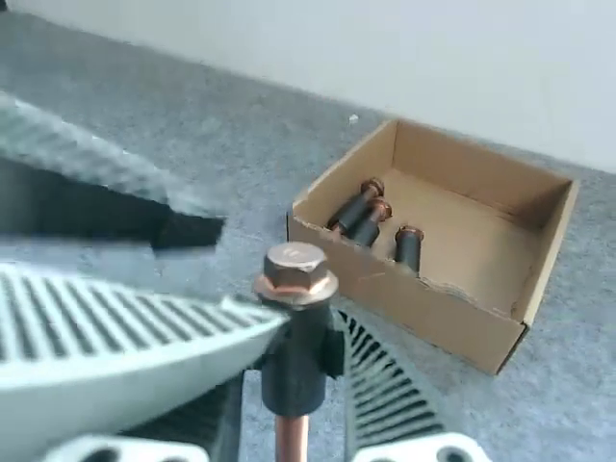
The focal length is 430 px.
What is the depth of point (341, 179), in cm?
33.0
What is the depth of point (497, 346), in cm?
24.1
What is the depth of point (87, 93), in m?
0.502
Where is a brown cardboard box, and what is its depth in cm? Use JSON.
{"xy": [493, 214], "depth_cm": 36.8}
